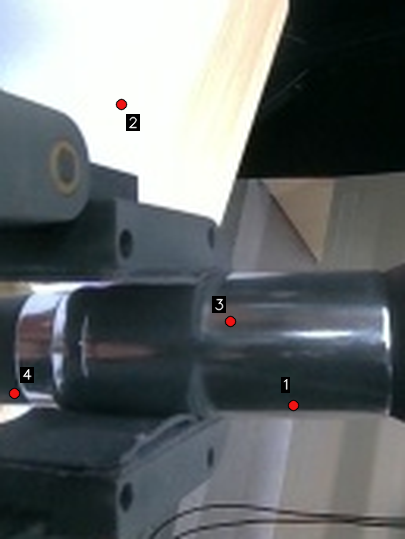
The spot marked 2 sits 38.4 cm from the camera.
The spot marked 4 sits 10.1 cm from the camera.
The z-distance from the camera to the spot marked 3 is 9.3 cm.
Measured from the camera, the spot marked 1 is 9.4 cm away.
